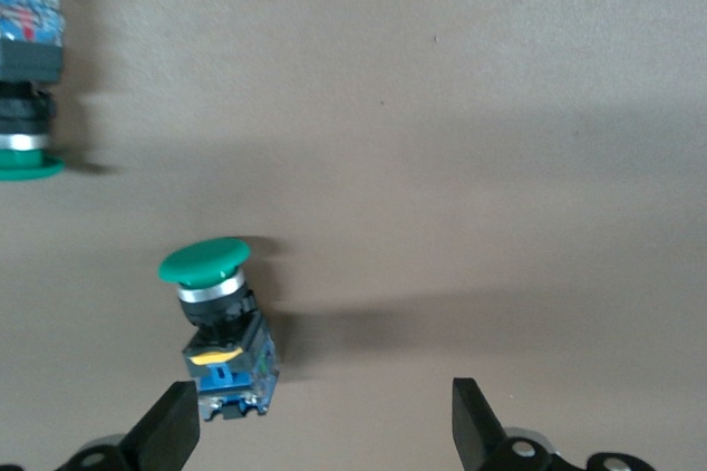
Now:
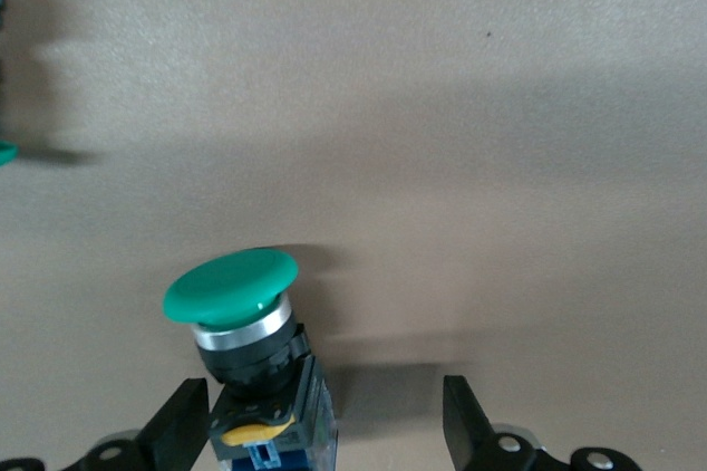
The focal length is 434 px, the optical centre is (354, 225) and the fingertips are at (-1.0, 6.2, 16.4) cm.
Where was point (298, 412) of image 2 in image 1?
[244, 345]
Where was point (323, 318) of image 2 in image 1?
[270, 289]
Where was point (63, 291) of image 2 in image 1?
[84, 261]
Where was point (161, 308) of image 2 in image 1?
[155, 273]
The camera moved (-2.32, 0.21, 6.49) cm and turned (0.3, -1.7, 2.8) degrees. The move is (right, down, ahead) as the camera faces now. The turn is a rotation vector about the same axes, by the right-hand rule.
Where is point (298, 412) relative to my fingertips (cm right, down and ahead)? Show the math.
Match in image 1: (244, 345)
Lens distortion: small
With the camera's turn undone = (244, 345) rotated by (-0.3, 1.7, -2.8) degrees = (263, 352)
Parallax in y = 352 - 412 = -60 px
Pixels from centre = 352 - 225 = 127 px
Depth = (focal length * move down - pixels from centre * move ahead) / parallax = (434 * 0.21 - 127 * 6.49) / (-60) = (91.14 - 824.23) / (-60) = -733.09 / (-60) = 12.2 cm
Right of the camera = (x - centre x) * depth / focal length = (298 - 354) * 12.2 / 434 = -1.6 cm
Down from the camera = (y - centre y) * depth / focal length = (412 - 225) * 12.2 / 434 = 5.3 cm
From the fingertips = (right, down, depth) - fingertips = (-1.6, 5.3, 12.2) - (-1.0, 6.2, 16.4) = (-0.6, -0.9, -4.2) cm
Is that point where the fingertips would close? maybe
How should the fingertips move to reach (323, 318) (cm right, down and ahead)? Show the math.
Match in image 1: (270, 289)
Lens distortion: small
With the camera's turn undone = (270, 289) rotated by (-0.3, 1.7, -2.8) degrees = (286, 295)
Parallax in x = 286 - 323 = -37 px
Pixels from centre = 286 - 354 = -68 px
Depth = (focal length * move right - pixels from centre * move ahead) / parallax = (434 * (-2.32) - (-68) * 6.49) / (-37) = (-1006.88 - (-441.32)) / (-37) = -565.56 / (-37) = 15.3 cm
Right of the camera = (x - centre x) * depth / focal length = (323 - 354) * 15.3 / 434 = -1.1 cm
Down from the camera = (y - centre y) * depth / focal length = (318 - 225) * 15.3 / 434 = 3.3 cm
From the fingertips = (right, down, depth) - fingertips = (-1.1, 3.3, 15.3) - (-1.0, 6.2, 16.4) = (-0.1, -2.9, -1.1) cm
Is that point where the fingertips would close? no
